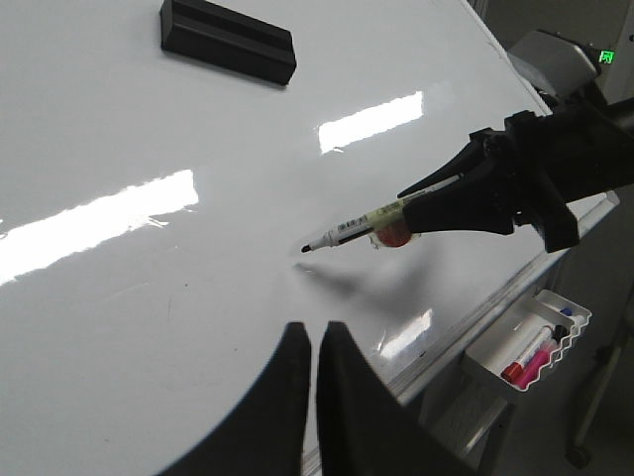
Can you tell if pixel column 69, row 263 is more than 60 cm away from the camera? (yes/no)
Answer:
No
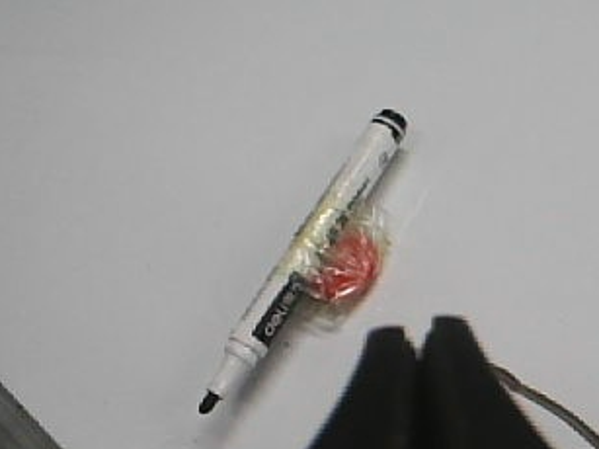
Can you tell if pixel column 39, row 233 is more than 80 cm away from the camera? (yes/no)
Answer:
No
